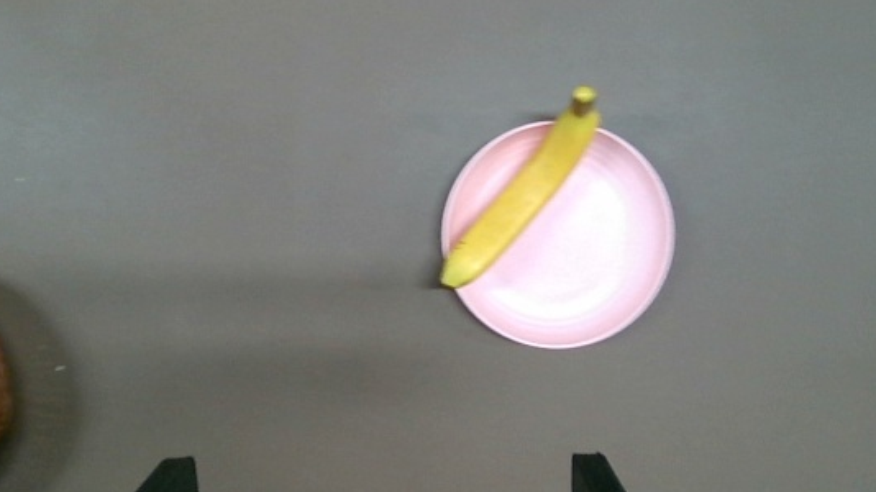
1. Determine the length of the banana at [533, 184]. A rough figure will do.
Approx. 183 millimetres
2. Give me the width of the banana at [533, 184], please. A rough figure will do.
Approx. 34 millimetres
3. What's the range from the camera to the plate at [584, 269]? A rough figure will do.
Approx. 567 millimetres
